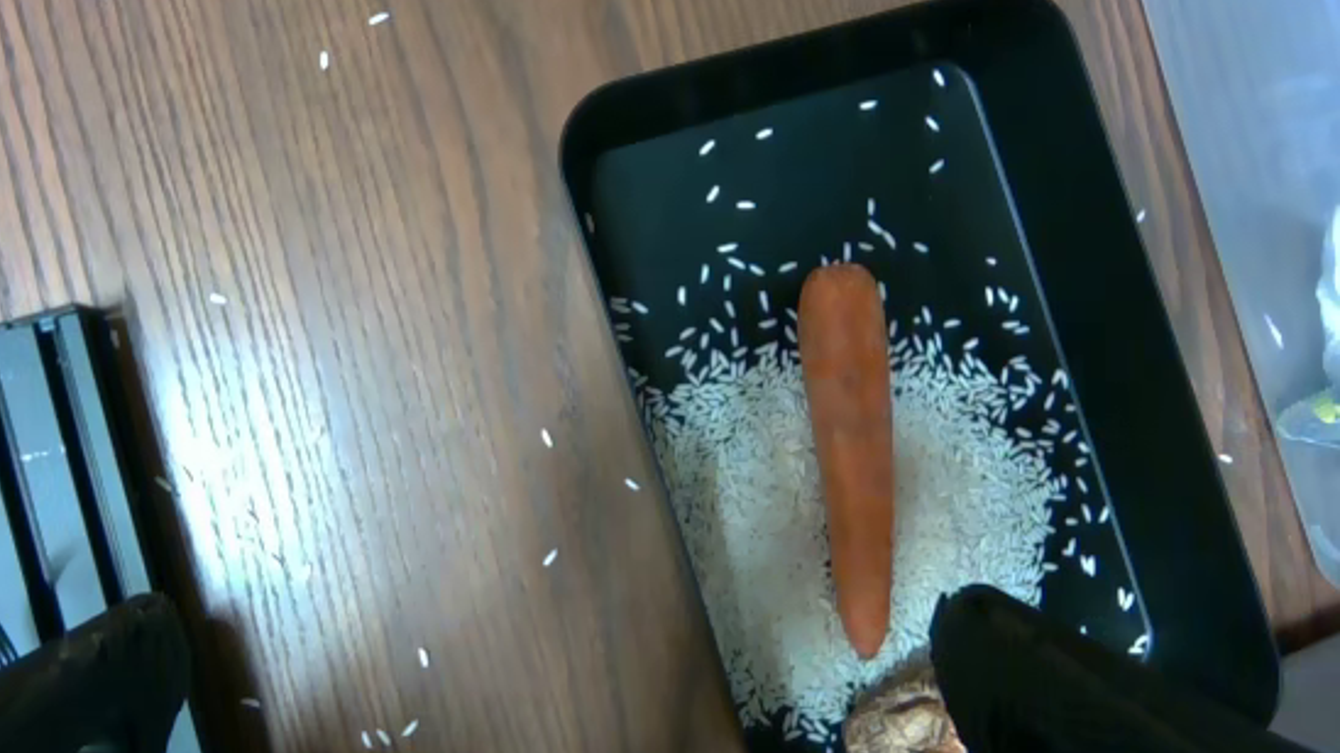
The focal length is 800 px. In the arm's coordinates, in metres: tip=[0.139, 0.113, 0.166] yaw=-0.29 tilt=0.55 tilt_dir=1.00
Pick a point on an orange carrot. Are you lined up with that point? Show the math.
Orange carrot: pixel (849, 485)
Where the gripper would land: (473, 484)
Offset right in the image ≈ 0.125 m
Offset up in the image ≈ 0.001 m
Image right, in the arm's axes = (cos(yaw), sin(yaw)) = (cos(-0.29), sin(-0.29)) = (0.958, -0.286)
Image up, in the arm's axes = (-sin(yaw), cos(yaw)) = (0.286, 0.958)
Move = offset right · image right + offset up · image up = 0.125 · (0.958, -0.286) + 0.001 · (0.286, 0.958) = (0.120, -0.035) m
New position = tip + move = (0.139, 0.113) + (0.120, -0.035) = (0.259, 0.078) m
Distance to move = √(0.120² + (-0.035)²) = 0.125 m
Lined up (within 0.02 m)? 0.125 ≥ 0.02, so no
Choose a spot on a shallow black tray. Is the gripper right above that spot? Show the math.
Shallow black tray: pixel (1060, 133)
Where the gripper would land: (473, 484)
Offset right in the image ≈ 0.201 m
Offset up in the image ≈ 0.124 m
Image right, in the arm's axes = (cos(yaw), sin(yaw)) = (cos(-0.29), sin(-0.29)) = (0.958, -0.286)
Image up, in the arm's axes = (-sin(yaw), cos(yaw)) = (0.286, 0.958)
Move = offset right · image right + offset up · image up = 0.201 · (0.958, -0.286) + 0.124 · (0.286, 0.958) = (0.228, 0.061) m
New position = tip + move = (0.139, 0.113) + (0.228, 0.061) = (0.367, 0.174) m
Distance to move = √(0.228² + 0.061²) = 0.236 m
Lined up (within 0.02 m)? 0.236 ≥ 0.02, so no
